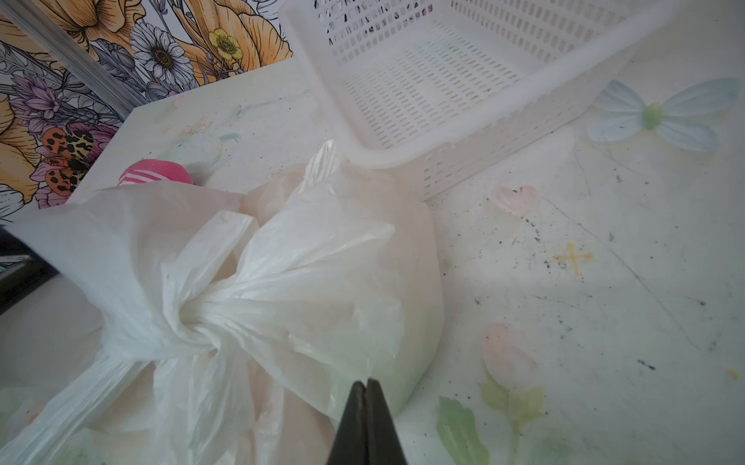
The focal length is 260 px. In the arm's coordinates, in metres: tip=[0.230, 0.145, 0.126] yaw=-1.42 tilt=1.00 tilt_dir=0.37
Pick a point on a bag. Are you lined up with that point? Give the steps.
Bag: at (319, 252)
Spot straight below the gripper: (412, 396)
Error right in the image ≈ -0.019 m
Error up in the image ≈ 0.054 m
Image right, in the arm's axes = (cos(yaw), sin(yaw)) = (cos(-1.42), sin(-1.42)) = (0.150, -0.989)
Image up, in the arm's axes = (-sin(yaw), cos(yaw)) = (0.989, 0.150)
Move = error right × image right + error up × image up = -0.019 × (0.150, -0.989) + 0.054 × (0.989, 0.150) = (0.051, 0.027) m
New position = tip + move = (0.230, 0.145) + (0.051, 0.027) = (0.281, 0.172) m
Distance to move = √(0.051² + 0.027²) = 0.058 m
Lined up (within 0.02 m)? 0.058 ≥ 0.02, so no
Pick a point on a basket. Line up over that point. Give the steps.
Basket: at (443, 83)
Spot straight below the gripper: (412, 396)
Error right in the image ≈ 0.070 m
Error up in the image ≈ 0.326 m
Image right, in the arm's axes = (cos(yaw), sin(yaw)) = (cos(-1.42), sin(-1.42)) = (0.150, -0.989)
Image up, in the arm's axes = (-sin(yaw), cos(yaw)) = (0.989, 0.150)
Move = error right × image right + error up × image up = 0.070 × (0.150, -0.989) + 0.326 × (0.989, 0.150) = (0.333, -0.020) m
New position = tip + move = (0.230, 0.145) + (0.333, -0.020) = (0.563, 0.125) m
Distance to move = √(0.333² + (-0.020)²) = 0.334 m
Lined up to begin with (within 0.02 m)? 0.334 ≥ 0.02, so no
